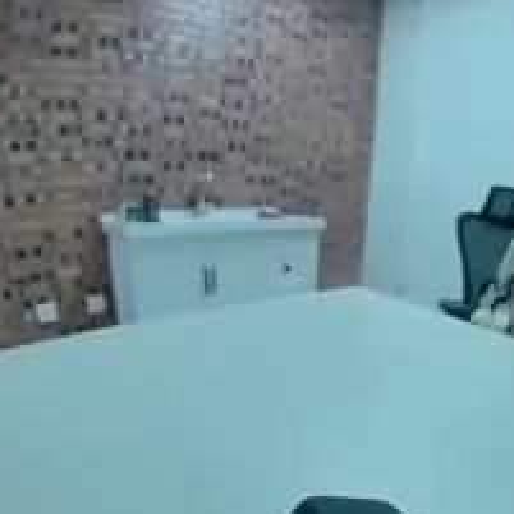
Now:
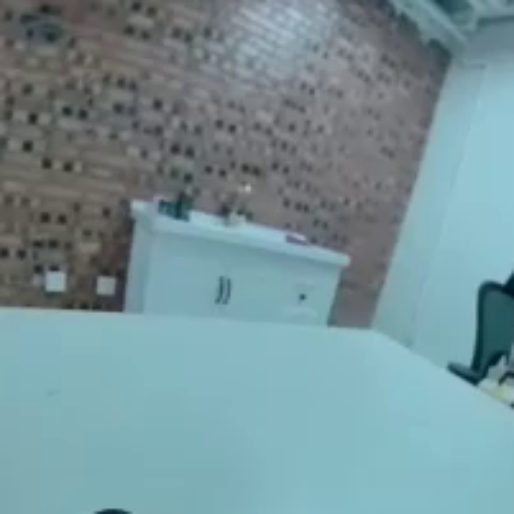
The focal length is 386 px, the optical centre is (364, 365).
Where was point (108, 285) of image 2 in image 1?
[98, 302]
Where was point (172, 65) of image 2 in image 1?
[106, 74]
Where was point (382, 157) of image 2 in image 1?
[335, 112]
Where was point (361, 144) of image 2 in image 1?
[312, 104]
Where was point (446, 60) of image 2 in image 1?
[379, 1]
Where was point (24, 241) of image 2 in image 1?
[7, 282]
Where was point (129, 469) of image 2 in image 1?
[153, 456]
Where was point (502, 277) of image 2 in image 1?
[477, 205]
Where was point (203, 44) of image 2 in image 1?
[131, 46]
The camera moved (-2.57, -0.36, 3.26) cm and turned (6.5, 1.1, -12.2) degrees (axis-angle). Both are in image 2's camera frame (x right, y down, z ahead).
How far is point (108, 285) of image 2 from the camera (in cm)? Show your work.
Same point in image 1: (98, 302)
Lens distortion: too large to triangulate
Depth by eye ≈ 169.8 cm
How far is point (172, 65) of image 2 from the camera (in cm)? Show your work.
Same point in image 1: (106, 74)
Lens distortion: too large to triangulate
Depth by eye ≈ 142.6 cm
